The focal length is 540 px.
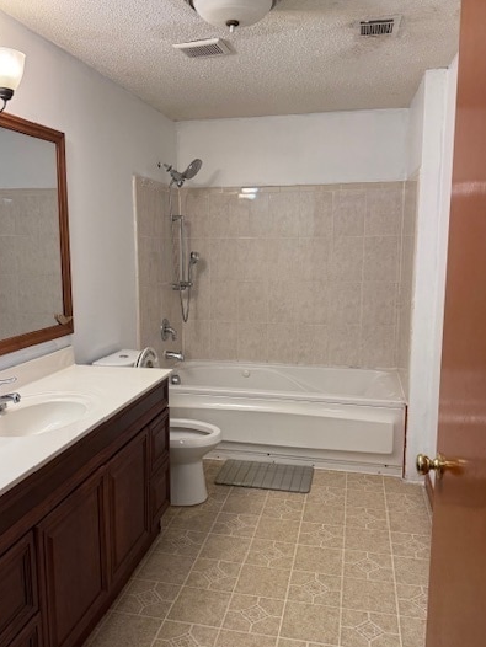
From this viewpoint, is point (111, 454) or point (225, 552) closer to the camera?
point (111, 454)

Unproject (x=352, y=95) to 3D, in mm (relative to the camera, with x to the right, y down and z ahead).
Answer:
(699, -1459, 3490)

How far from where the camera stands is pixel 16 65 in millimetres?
1999

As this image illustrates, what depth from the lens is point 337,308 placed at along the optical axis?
4.18 metres

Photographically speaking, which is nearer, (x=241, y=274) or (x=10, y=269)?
(x=10, y=269)

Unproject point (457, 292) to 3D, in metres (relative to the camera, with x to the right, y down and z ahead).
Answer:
(0.46, -0.07, 1.17)

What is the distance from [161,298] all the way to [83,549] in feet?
7.55

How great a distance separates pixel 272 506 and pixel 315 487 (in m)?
0.37

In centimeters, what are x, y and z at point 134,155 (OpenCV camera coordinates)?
(-69, -106, 341)

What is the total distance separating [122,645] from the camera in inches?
77.5

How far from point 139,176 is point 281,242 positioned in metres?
1.25

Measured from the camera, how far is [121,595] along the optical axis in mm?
2248

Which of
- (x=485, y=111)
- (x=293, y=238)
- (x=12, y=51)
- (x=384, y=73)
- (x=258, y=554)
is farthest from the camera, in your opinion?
(x=293, y=238)

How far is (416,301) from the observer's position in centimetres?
321

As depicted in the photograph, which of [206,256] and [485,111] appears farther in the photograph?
[206,256]

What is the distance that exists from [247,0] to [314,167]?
217 cm

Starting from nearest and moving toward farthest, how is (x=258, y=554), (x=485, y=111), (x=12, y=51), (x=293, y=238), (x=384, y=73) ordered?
(x=485, y=111) < (x=12, y=51) < (x=258, y=554) < (x=384, y=73) < (x=293, y=238)

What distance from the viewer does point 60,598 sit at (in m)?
1.71

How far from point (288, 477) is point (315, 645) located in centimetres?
142

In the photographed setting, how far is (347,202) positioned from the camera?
404cm

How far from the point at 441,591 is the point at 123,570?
4.60 ft

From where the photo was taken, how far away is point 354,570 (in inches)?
96.3

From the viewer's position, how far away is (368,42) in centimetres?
253
